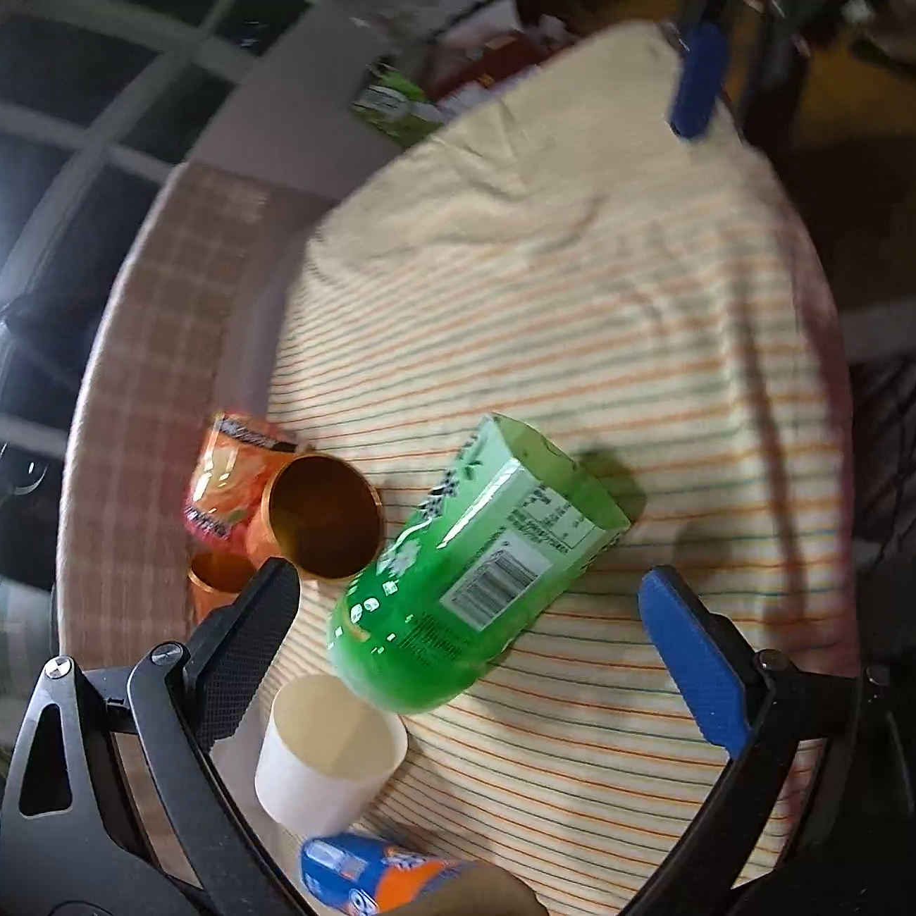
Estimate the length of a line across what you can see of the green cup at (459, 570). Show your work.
True span ≈ 5.5 cm
Edges: (403, 526), (528, 626)
Apparent span = √((528 − 403)² + (626 − 526)²) = 160 px
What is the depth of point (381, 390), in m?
0.276
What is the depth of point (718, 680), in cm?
6.6
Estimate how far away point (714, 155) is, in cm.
14.8
